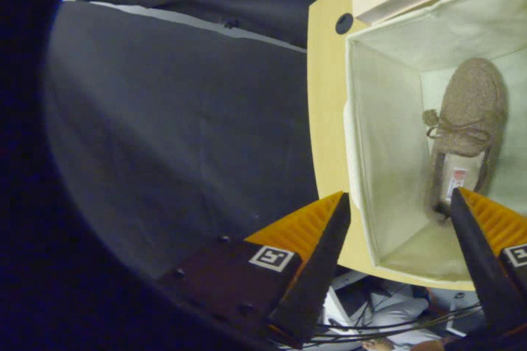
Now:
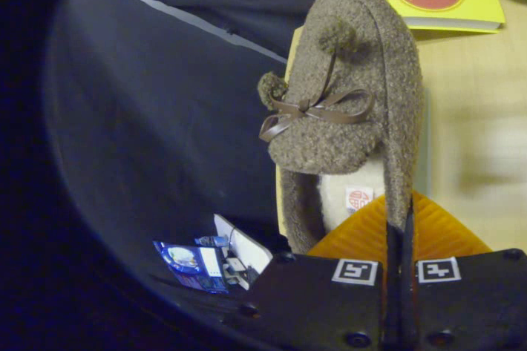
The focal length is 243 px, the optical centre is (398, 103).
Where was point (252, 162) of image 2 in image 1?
[281, 176]
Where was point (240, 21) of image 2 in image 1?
[239, 9]
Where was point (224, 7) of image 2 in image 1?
out of view
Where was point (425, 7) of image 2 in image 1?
out of view
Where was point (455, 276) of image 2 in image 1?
on the gripper
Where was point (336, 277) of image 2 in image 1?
on the gripper
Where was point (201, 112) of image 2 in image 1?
[210, 127]
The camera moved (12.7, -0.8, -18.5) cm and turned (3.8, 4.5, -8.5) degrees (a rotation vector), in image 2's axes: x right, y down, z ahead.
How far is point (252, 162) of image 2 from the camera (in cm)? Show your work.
Match in image 1: (281, 176)
Lens distortion: too large to triangulate
Estimated depth ≈ 95.0 cm
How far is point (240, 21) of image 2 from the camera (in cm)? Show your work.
Match in image 1: (239, 9)
Lens distortion: too large to triangulate
Estimated depth ≈ 77.5 cm
